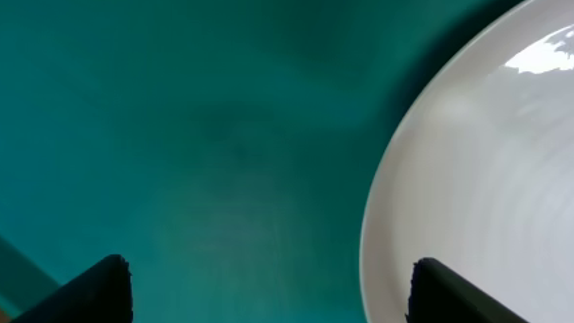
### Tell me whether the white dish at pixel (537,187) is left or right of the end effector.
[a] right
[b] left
a

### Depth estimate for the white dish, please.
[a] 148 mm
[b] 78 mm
a

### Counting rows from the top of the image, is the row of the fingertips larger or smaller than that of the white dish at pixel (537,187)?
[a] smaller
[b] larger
b

